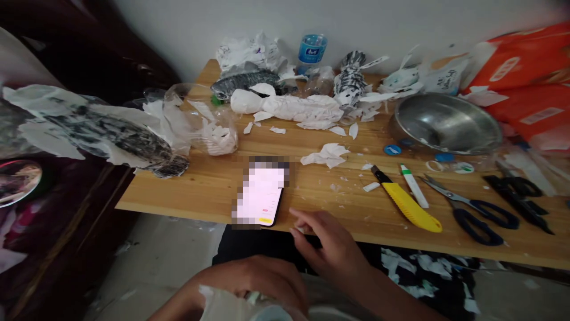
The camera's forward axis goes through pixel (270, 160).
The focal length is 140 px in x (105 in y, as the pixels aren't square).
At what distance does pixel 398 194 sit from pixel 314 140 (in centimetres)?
21.0

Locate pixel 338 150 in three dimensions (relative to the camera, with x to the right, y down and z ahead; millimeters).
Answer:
(136, -26, 283)

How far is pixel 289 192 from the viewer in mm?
282

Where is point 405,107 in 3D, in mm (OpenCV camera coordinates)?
(318, -162, 331)

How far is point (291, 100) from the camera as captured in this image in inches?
11.62

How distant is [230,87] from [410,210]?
19.26 inches

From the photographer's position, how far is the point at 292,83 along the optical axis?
0.377m

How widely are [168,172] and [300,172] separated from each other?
0.261m

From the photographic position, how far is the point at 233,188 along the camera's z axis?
25.1 centimetres

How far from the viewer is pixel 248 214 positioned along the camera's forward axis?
0.835 feet

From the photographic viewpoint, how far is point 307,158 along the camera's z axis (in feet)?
0.940

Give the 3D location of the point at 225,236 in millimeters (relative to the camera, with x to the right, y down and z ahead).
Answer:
(-122, 275, 387)

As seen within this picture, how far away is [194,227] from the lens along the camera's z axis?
814 mm

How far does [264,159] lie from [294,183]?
94 mm

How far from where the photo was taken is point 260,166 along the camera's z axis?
1.075 ft

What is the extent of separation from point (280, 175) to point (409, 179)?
0.261 m

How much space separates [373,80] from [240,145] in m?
0.478

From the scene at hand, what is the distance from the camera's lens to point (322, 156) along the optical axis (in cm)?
29.0
